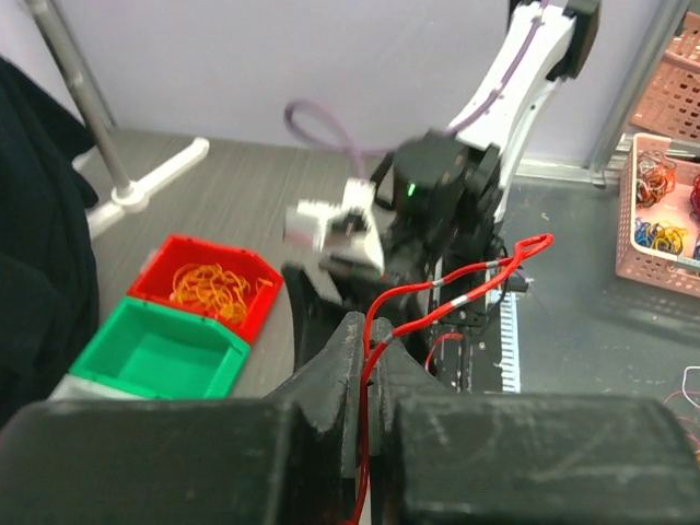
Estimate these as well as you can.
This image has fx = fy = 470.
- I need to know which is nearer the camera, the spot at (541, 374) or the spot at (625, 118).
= spot at (541, 374)
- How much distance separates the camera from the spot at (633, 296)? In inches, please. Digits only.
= 28.5
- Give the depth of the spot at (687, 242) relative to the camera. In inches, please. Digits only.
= 29.7
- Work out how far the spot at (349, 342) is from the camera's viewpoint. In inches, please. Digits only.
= 4.5
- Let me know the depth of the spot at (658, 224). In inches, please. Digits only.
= 29.1
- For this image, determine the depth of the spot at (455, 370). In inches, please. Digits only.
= 25.9
